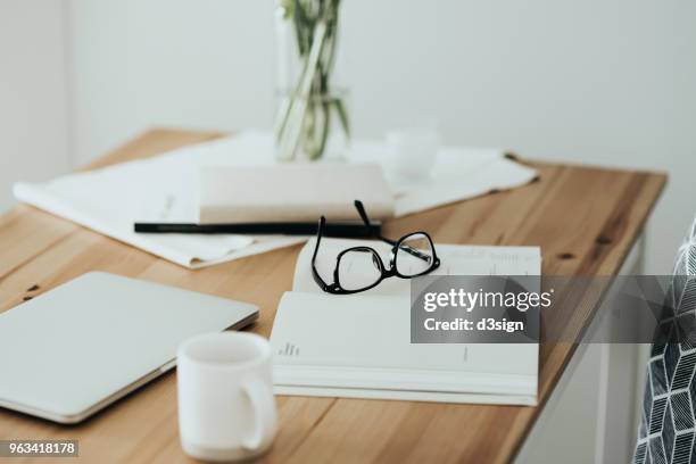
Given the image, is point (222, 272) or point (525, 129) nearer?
point (222, 272)

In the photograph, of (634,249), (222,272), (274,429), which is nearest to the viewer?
(274,429)

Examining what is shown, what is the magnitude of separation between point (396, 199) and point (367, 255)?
1.07 ft

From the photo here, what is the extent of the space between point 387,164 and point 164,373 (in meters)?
0.75

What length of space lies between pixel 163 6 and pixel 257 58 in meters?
0.30

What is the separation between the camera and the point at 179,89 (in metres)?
2.44

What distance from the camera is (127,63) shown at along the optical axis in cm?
248

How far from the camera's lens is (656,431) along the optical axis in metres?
1.04

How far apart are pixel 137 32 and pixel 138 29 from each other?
1 centimetres

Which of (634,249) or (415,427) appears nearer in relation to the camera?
(415,427)

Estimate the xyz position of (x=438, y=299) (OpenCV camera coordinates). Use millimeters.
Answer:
(94, 70, 945)

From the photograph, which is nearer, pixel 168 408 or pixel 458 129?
pixel 168 408

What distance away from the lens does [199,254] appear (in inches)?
44.3

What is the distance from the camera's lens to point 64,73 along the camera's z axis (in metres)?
2.54

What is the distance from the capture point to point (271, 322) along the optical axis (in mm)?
943

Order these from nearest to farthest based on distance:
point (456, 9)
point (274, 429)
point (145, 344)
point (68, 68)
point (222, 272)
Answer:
point (274, 429)
point (145, 344)
point (222, 272)
point (456, 9)
point (68, 68)

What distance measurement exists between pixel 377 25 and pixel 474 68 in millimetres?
255

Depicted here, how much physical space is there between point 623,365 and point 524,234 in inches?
14.1

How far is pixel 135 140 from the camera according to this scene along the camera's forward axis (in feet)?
5.41

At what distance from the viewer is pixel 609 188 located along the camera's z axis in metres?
1.44

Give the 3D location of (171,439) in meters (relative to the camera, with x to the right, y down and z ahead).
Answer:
(-0.14, 0.17, 0.73)

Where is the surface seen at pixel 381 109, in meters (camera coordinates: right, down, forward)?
(0.08, -0.30, 2.22)

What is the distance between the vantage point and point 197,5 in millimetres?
2342
